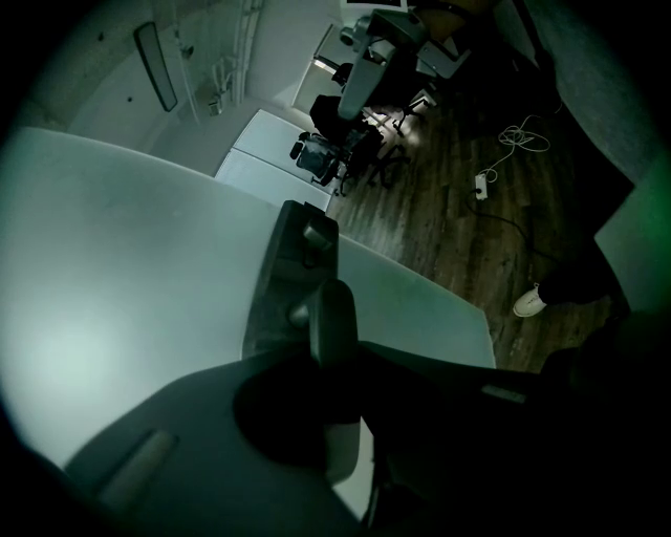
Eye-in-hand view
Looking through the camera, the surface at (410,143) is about 1479 millimeters away.
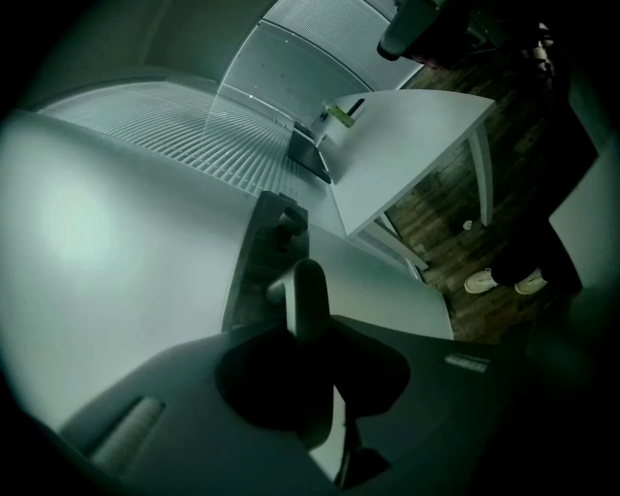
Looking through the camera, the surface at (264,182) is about 405 millimeters away.
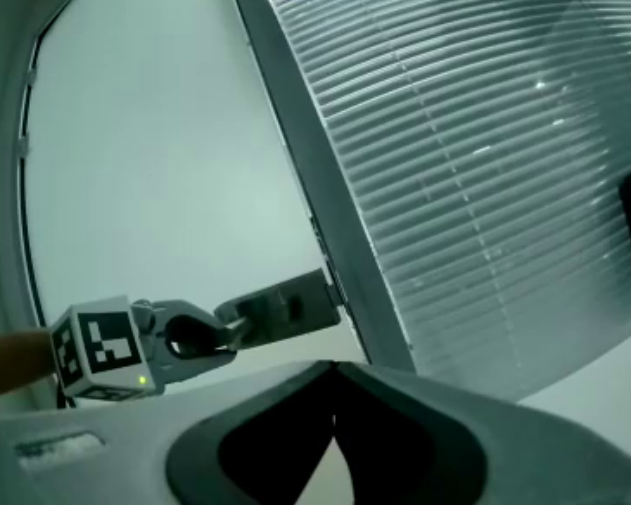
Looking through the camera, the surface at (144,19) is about 417 millimeters away.
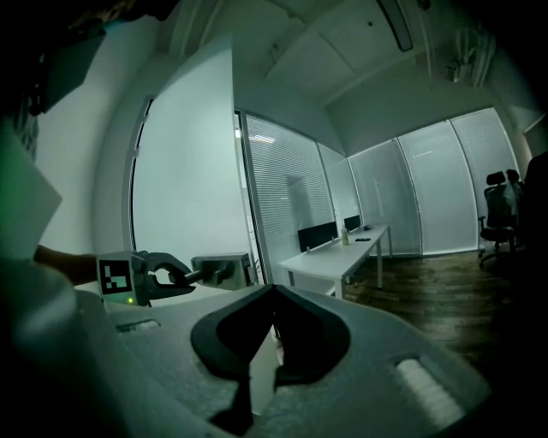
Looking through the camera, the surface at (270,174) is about 1209 millimeters away.
